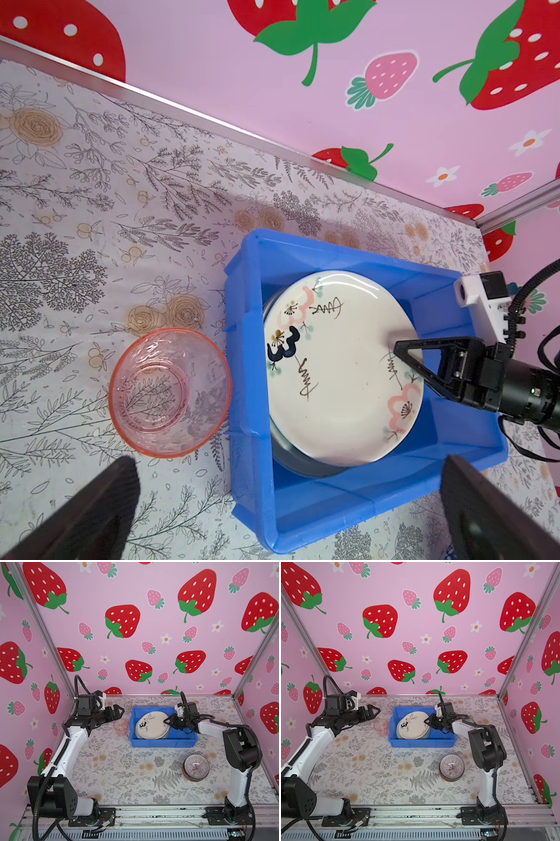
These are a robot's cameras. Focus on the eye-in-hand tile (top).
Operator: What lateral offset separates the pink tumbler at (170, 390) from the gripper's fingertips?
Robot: Left: 0.116 m
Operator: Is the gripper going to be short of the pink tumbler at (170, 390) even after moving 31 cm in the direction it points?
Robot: No
